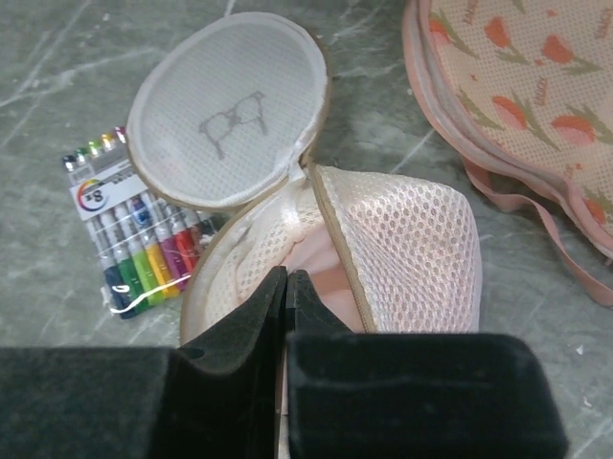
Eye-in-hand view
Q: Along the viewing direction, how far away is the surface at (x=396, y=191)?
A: I'd estimate 208 millimeters.
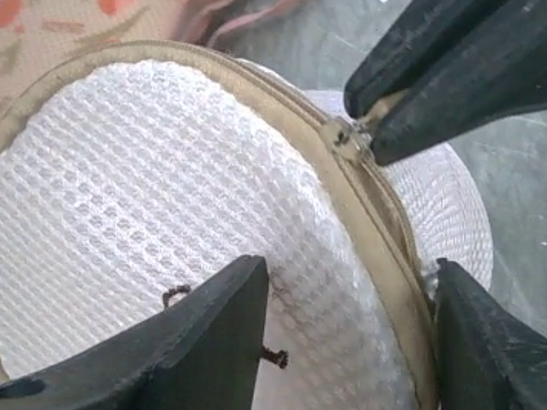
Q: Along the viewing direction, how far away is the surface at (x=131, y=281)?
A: I'd estimate 159 millimeters.
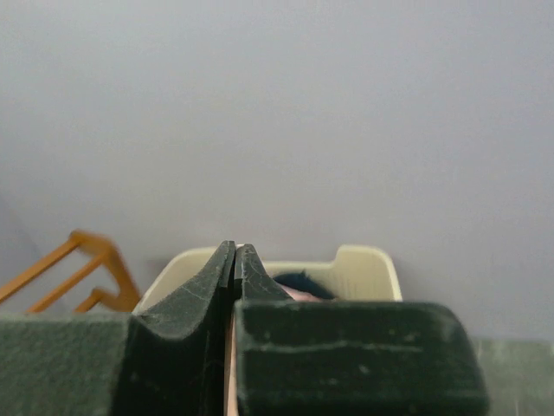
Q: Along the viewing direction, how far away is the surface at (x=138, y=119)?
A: I'd estimate 569 millimeters.
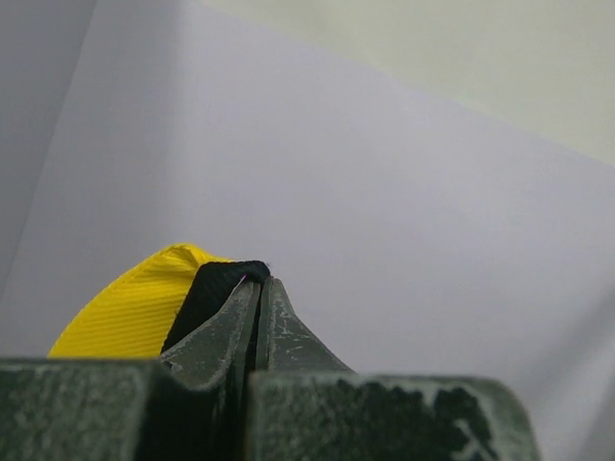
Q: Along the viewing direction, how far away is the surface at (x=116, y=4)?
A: I'd estimate 685 millimeters.
